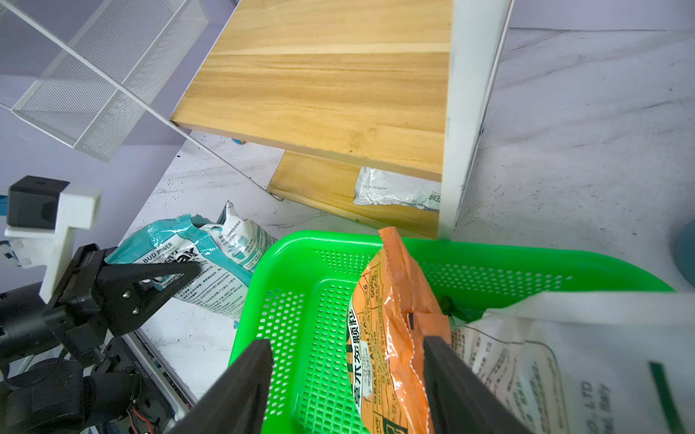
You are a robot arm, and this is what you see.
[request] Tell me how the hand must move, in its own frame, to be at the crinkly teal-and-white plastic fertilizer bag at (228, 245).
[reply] 128mm left, then 62mm down, then 162mm forward
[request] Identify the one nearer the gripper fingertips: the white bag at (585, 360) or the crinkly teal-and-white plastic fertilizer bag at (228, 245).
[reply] the white bag
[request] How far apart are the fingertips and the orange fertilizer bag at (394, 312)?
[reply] 79mm
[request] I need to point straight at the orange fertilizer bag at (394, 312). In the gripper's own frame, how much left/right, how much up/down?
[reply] 34mm right, then 42mm down
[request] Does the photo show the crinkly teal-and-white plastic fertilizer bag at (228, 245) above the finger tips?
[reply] yes
